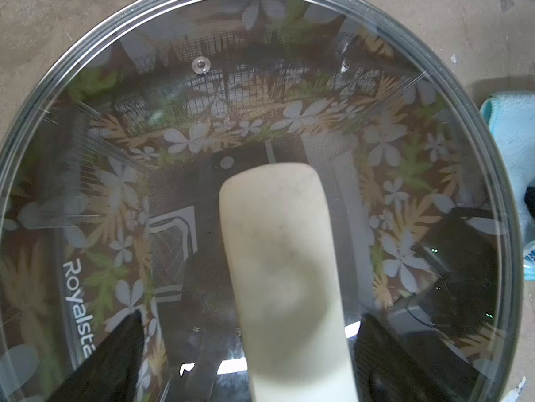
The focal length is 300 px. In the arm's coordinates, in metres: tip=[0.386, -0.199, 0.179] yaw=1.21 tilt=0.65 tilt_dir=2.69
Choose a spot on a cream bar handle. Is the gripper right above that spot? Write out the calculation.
Cream bar handle: pixel (286, 253)
Where the gripper would land: (251, 320)
Error right in the picture ~ 0.012 m
Error up in the picture ~ 0.022 m
Picture right, in the arm's axes = (cos(yaw), sin(yaw)) = (cos(1.21), sin(1.21)) = (0.353, 0.936)
Picture up, in the arm's axes = (-sin(yaw), cos(yaw)) = (-0.936, 0.353)
Move = error right * picture right + error up * picture up = 0.012 * (0.353, 0.936) + 0.022 * (-0.936, 0.353) = (-0.016, 0.019) m
Goal = tip + move = (0.386, -0.199) + (-0.016, 0.019) = (0.370, -0.180) m
Length of the move = sqrt((-0.016)**2 + 0.019**2) = 0.025 m
Lined up (within 0.02 m)? 0.025 >= 0.02, so no
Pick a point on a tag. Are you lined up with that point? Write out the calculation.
Tag: pixel (533, 259)
Where the gripper would land: (251, 320)
Error right in the picture ~ 0.259 m
Error up in the picture ~ 0.001 m
Picture right, in the arm's axes = (cos(yaw), sin(yaw)) = (cos(1.21), sin(1.21)) = (0.353, 0.936)
Picture up, in the arm's axes = (-sin(yaw), cos(yaw)) = (-0.936, 0.353)
Move = error right * picture right + error up * picture up = 0.259 * (0.353, 0.936) + 0.001 * (-0.936, 0.353) = (0.090, 0.243) m
Goal = tip + move = (0.386, -0.199) + (0.090, 0.243) = (0.476, 0.044) m
Length of the move = sqrt(0.090**2 + 0.243**2) = 0.259 m
Lined up (within 0.02 m)? 0.259 >= 0.02, so no
